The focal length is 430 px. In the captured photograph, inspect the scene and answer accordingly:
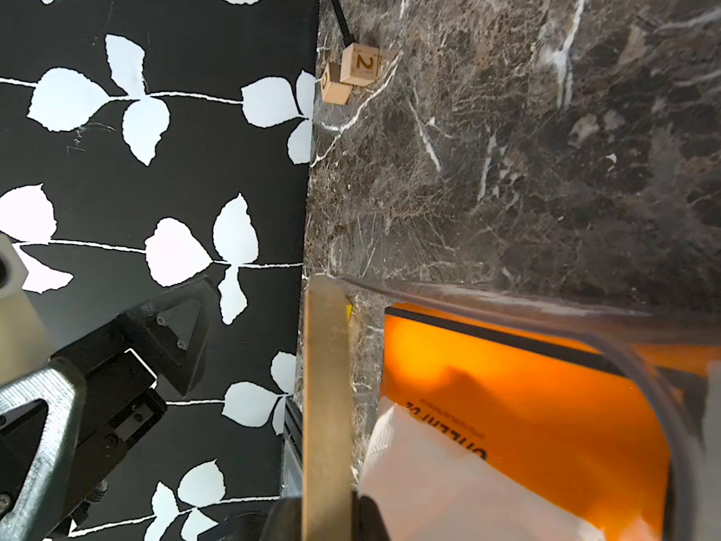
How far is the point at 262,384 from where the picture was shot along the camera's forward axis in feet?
2.39

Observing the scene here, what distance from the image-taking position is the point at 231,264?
0.69 meters

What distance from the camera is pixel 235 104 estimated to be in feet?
2.17

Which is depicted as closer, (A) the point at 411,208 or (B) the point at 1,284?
(B) the point at 1,284

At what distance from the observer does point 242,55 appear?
657mm

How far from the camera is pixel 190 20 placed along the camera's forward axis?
0.62 m

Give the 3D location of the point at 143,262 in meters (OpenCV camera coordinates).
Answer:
(-0.336, -0.011, 0.636)

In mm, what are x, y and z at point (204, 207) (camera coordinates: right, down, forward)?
(-249, -93, 661)

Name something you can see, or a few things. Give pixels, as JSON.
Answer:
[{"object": "white sheet", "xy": [464, 509]}]

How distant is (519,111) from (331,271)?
33.2 cm

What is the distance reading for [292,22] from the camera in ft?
2.24

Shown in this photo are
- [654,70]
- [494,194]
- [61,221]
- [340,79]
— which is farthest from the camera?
[61,221]

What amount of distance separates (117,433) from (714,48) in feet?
1.08

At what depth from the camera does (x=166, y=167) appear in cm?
63.3

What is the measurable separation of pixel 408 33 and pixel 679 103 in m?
0.26

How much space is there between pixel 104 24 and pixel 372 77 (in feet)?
1.39

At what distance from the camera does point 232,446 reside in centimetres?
72.2

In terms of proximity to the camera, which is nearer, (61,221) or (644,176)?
(644,176)
